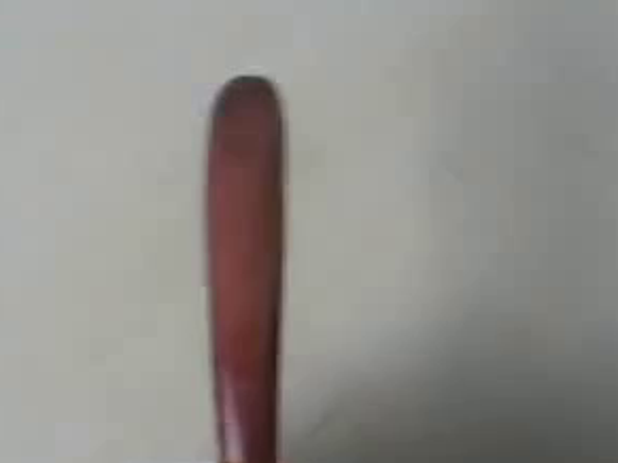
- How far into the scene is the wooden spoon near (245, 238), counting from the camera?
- 18.6 cm.
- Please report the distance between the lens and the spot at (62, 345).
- 26.0 cm.
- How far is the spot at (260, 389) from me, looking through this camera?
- 17.9 cm.
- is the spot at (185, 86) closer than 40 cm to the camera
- Yes.
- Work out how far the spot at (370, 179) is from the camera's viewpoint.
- 24.2 cm.
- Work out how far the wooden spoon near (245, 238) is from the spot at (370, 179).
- 6.3 cm.
